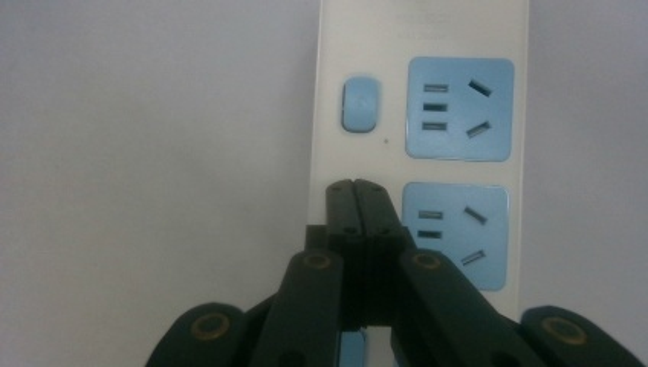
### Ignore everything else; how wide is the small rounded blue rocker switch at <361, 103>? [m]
0.012 metres

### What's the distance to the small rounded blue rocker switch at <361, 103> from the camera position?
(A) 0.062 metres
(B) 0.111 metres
(B) 0.111 metres

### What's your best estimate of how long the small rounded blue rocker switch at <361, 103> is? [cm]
1.9 centimetres

